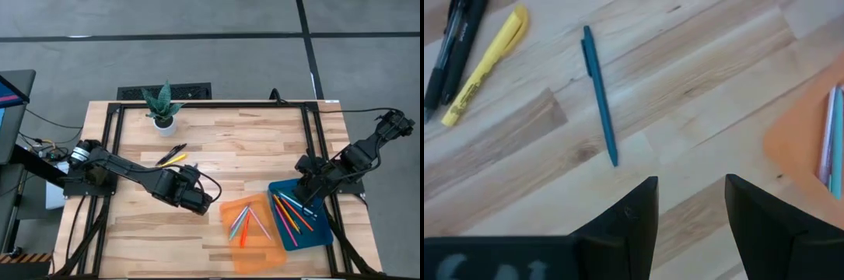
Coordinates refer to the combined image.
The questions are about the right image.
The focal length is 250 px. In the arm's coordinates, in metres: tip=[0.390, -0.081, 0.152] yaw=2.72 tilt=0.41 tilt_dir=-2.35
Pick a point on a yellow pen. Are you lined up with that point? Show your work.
Yellow pen: at (485, 65)
Where the gripper would land: (655, 165)
Error right in the picture ≈ -0.168 m
Error up in the picture ≈ 0.098 m
Picture right, in the arm's axes = (cos(yaw), sin(yaw)) = (cos(2.72), sin(2.72)) = (-0.912, 0.409)
Picture up, in the arm's axes = (-sin(yaw), cos(yaw)) = (-0.409, -0.912)
Move = error right · picture right + error up · picture up = -0.168 · (-0.912, 0.409) + 0.098 · (-0.409, -0.912) = (0.113, -0.158) m
Goal = tip + move = (0.390, -0.081) + (0.113, -0.158) = (0.503, -0.239) m
Length of the move = √(0.113² + (-0.158)²) = 0.194 m
Lined up (within 0.02 m)? 0.194 ≥ 0.02, so no
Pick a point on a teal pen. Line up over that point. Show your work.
Teal pen: at (600, 95)
Where the gripper would land: (655, 165)
Error right in the picture ≈ -0.058 m
Error up in the picture ≈ 0.073 m
Picture right, in the arm's axes = (cos(yaw), sin(yaw)) = (cos(2.72), sin(2.72)) = (-0.912, 0.409)
Picture up, in the arm's axes = (-sin(yaw), cos(yaw)) = (-0.409, -0.912)
Move = error right · picture right + error up · picture up = -0.058 · (-0.912, 0.409) + 0.073 · (-0.409, -0.912) = (0.023, -0.090) m
Goal = tip + move = (0.390, -0.081) + (0.023, -0.090) = (0.413, -0.171) m
Length of the move = √(0.023² + (-0.090)²) = 0.093 m
Already lined up (within 0.02 m)? 0.093 ≥ 0.02, so no
